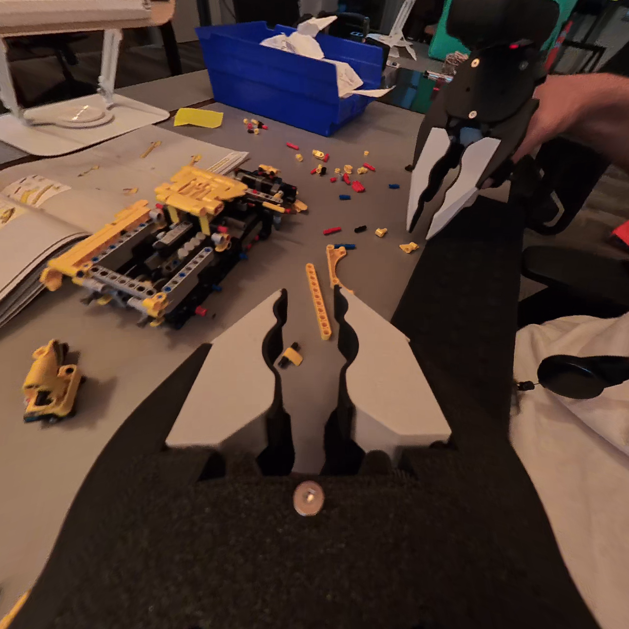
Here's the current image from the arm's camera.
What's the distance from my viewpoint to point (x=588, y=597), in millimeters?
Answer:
Maybe 139 mm.
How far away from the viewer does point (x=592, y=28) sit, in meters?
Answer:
Approximately 3.82 m.
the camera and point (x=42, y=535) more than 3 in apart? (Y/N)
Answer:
Y
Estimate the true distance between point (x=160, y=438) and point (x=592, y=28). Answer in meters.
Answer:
~6.92 m
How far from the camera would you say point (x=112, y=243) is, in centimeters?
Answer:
Roughly 21 cm from the viewpoint.
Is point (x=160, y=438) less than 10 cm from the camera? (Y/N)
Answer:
Y
